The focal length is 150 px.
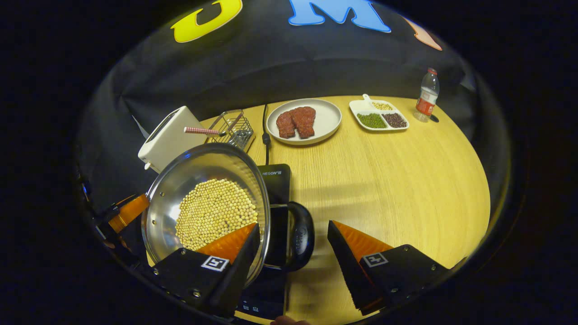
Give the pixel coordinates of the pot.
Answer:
(180, 180)

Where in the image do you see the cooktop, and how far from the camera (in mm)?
[277, 180], 222 mm

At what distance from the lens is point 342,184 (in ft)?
0.837

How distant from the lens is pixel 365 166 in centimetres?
26.6

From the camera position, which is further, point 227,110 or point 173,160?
point 227,110

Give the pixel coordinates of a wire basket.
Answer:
(232, 126)

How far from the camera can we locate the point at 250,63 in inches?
13.49

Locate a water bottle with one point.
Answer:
(426, 95)

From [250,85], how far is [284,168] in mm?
398

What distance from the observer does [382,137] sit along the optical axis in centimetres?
30.0

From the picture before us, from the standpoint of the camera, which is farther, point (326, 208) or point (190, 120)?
point (190, 120)

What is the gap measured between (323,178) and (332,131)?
0.411 feet

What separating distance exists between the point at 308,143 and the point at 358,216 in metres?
0.202

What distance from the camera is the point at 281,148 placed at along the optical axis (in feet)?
1.133

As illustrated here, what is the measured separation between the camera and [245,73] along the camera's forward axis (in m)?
0.375

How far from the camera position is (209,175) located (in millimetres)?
228

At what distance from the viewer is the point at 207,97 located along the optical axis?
0.444 m

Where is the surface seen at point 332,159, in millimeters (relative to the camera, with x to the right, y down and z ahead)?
(89, -16, 296)

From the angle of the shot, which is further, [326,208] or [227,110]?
[227,110]

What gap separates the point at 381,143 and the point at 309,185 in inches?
8.16

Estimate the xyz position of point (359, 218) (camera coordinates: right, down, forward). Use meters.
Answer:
(0.117, 0.100, 0.208)
